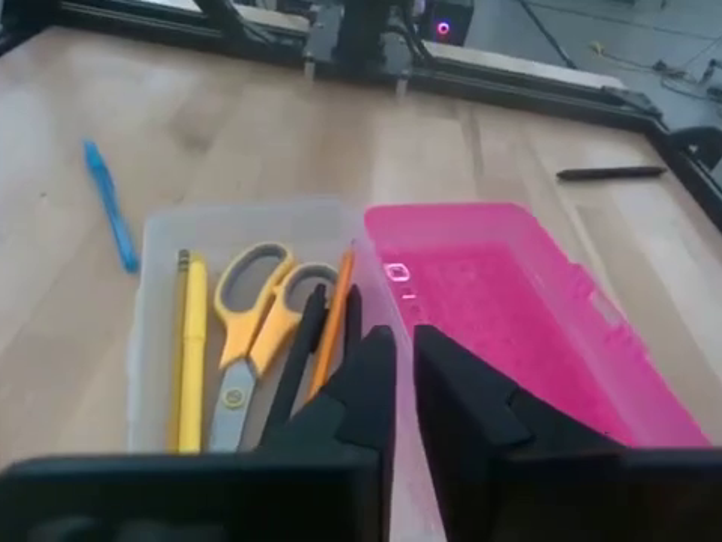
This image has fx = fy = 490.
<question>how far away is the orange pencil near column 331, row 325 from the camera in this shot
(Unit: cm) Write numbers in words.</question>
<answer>twenty-eight centimetres</answer>
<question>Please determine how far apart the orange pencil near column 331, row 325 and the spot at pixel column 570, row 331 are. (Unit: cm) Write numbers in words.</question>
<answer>sixteen centimetres</answer>
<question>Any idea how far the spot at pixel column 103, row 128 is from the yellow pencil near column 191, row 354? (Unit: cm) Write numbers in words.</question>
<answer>twenty-seven centimetres</answer>
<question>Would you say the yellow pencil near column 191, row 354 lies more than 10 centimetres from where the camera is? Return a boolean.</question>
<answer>true</answer>
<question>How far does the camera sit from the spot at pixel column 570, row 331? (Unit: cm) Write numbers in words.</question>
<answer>thirty-two centimetres</answer>
